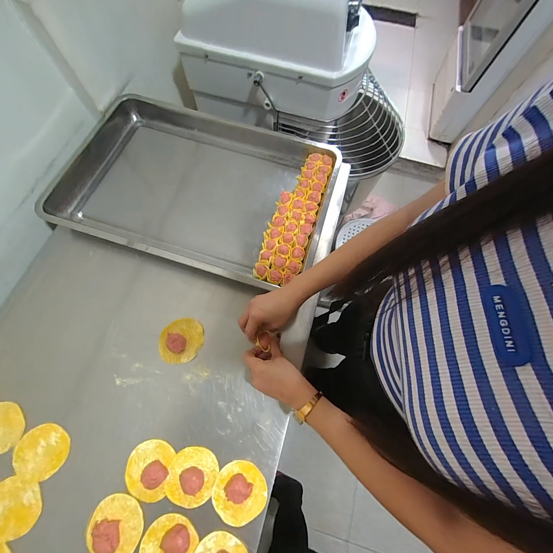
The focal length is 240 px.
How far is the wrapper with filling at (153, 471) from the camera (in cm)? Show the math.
Edge pixels: (158, 439), (142, 502)
True size ≈ 10.6 cm
Size in the image = sqrt((158 - 142)^2 + (502 - 439)^2) = 65 px
Distance = focal length * true size / size in the image = 240 * 10.6 / 65 = 39.1 cm
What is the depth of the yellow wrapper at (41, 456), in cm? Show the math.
Edge pixels: (41, 424), (41, 482)
True size ≈ 9.7 cm
Size in the image = 482 - 424 = 58 px
Distance = focal length * true size / size in the image = 240 * 9.7 / 58 = 40.1 cm
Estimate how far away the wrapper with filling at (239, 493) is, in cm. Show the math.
Edge pixels: (239, 459), (239, 527)
True size ≈ 10.9 cm
Size in the image = 527 - 459 = 68 px
Distance = focal length * true size / size in the image = 240 * 10.9 / 68 = 38.5 cm
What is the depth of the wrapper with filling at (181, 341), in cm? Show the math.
Edge pixels: (181, 318), (181, 364)
True size ≈ 8.8 cm
Size in the image = 364 - 318 = 46 px
Distance = focal length * true size / size in the image = 240 * 8.8 / 46 = 45.9 cm
